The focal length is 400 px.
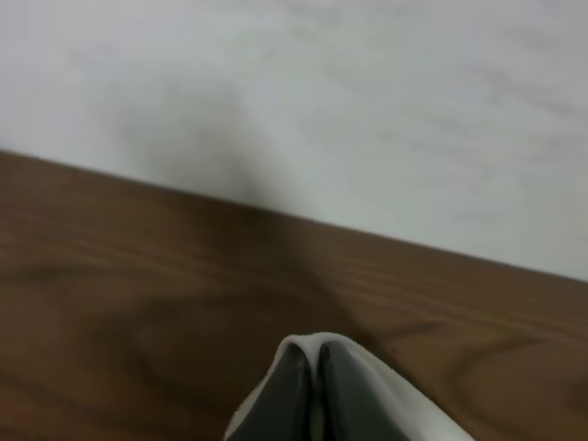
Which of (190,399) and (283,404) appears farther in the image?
(190,399)

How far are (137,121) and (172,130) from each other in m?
0.02

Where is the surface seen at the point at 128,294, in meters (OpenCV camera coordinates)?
(-0.092, 0.041, 0.225)

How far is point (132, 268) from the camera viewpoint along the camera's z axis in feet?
0.77

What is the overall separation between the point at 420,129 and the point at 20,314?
23.0 centimetres

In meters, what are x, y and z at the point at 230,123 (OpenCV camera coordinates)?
(-0.035, -0.055, 0.226)

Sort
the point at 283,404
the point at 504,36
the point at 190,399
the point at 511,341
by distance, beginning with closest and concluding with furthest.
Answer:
the point at 283,404 → the point at 504,36 → the point at 190,399 → the point at 511,341

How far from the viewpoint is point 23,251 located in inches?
8.76

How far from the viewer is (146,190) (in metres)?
0.27

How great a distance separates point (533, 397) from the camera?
0.26 m

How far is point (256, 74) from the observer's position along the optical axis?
201mm

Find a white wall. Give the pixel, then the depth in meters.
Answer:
(412, 110), 0.211 meters

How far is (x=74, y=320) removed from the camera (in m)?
0.21

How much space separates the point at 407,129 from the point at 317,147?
0.172ft

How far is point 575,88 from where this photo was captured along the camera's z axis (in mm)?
193

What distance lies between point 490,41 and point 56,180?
0.26m

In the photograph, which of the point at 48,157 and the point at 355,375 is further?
the point at 48,157

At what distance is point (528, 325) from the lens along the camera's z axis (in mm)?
296
